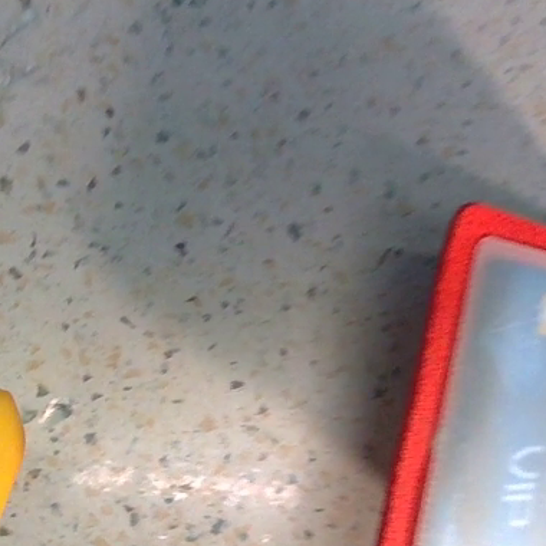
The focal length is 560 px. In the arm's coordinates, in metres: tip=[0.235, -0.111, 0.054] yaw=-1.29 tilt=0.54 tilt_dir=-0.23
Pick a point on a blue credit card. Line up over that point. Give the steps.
Blue credit card: pixel (503, 492)
Spot straight below the gripper: (243, 358)
Gap right in the picture ≈ 0.062 m
Gap up in the picture ≈ -0.033 m
Picture right, in the arm's axes = (cos(yaw), sin(yaw)) = (cos(-1.29), sin(-1.29)) = (0.277, -0.961)
Picture up, in the arm's axes = (-sin(yaw), cos(yaw)) = (0.961, 0.277)
Move = gap right × picture right + gap up × picture up = 0.062 × (0.277, -0.961) + (-0.033) × (0.961, 0.277) = (-0.015, -0.069) m
Target = tip + move = (0.235, -0.111) + (-0.015, -0.069) = (0.220, -0.180) m
Distance to move = √((-0.015)² + (-0.069)²) = 0.071 m
Lined up before the move (within 0.02 m)? 0.071 ≥ 0.02, so no
